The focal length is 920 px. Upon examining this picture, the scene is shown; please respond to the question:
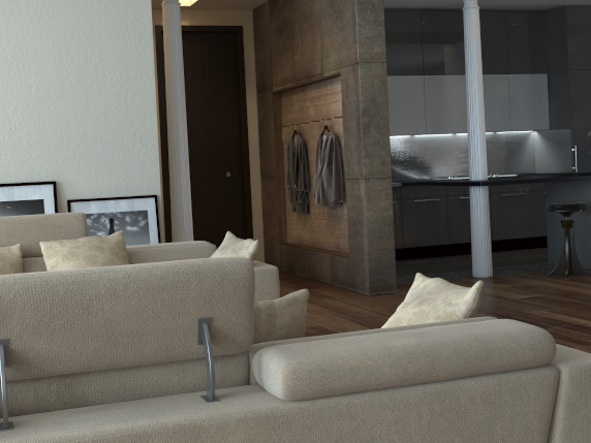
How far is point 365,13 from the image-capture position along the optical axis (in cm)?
788

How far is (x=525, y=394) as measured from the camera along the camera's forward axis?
8.22 ft

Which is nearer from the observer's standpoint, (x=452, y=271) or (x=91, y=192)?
(x=91, y=192)

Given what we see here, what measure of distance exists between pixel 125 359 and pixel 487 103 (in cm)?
968

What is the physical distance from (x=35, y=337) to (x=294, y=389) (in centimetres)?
64

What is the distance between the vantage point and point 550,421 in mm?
2546

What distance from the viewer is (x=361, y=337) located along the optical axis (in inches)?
99.7

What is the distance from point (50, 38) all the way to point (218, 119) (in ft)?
12.2

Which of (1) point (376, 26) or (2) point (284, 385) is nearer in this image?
(2) point (284, 385)

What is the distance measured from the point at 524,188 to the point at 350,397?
9.24 metres

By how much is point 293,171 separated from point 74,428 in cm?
775

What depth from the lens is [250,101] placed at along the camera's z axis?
34.8 feet

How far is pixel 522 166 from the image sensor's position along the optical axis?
12.1 meters

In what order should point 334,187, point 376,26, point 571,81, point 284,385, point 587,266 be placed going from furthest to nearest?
point 571,81 > point 587,266 > point 334,187 > point 376,26 > point 284,385

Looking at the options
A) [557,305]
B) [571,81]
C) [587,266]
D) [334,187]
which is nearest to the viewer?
[557,305]

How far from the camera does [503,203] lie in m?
11.1

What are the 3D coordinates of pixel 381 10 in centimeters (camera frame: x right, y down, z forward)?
(75, -184, 794)

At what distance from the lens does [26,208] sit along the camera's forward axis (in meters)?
6.96

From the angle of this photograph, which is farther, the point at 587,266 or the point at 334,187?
the point at 587,266

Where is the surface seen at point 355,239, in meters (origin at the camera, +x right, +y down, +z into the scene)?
(0.54, 0.16, 8.20)

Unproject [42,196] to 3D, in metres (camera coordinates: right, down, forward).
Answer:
(-1.93, -0.19, 7.01)

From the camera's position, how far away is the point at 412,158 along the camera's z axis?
11504 mm

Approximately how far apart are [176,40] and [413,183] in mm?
3885
